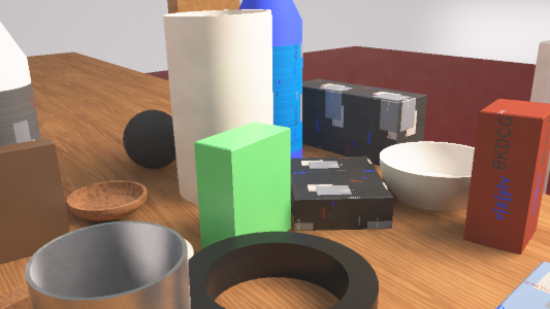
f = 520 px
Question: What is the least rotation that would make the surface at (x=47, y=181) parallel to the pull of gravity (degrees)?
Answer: 0°

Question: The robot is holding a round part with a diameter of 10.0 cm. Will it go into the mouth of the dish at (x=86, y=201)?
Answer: nope

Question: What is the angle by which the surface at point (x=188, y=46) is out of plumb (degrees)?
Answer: 0°

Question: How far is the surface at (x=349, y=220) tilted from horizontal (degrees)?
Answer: 90°

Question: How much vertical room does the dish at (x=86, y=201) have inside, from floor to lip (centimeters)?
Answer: 1.0 cm

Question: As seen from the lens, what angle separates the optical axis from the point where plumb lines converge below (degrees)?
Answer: 72°

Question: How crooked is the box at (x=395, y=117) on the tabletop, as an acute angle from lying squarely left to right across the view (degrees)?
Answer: 47°

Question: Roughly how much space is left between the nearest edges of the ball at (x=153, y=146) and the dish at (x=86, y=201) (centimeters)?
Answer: 4.6 cm

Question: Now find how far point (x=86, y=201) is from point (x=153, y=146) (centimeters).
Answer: 8.5 cm

